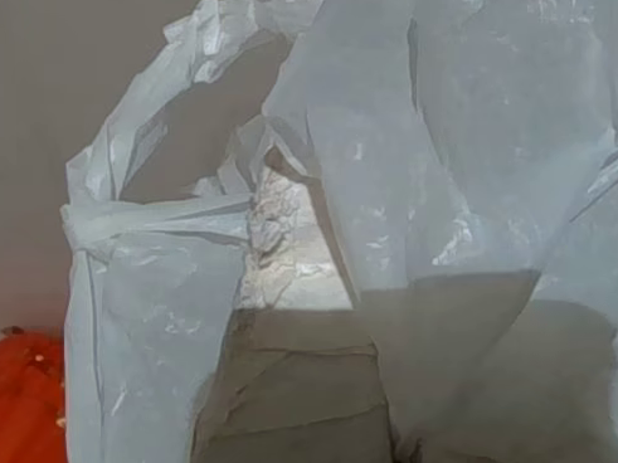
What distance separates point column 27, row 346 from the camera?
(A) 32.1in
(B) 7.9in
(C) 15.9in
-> A
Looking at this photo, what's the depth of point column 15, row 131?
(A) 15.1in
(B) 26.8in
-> B
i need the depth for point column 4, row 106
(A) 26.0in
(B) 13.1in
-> A
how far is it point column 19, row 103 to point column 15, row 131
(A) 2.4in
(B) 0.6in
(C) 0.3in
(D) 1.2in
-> D
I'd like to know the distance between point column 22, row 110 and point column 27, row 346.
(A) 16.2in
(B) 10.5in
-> B
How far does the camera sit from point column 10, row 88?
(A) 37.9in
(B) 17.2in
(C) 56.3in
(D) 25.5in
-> D
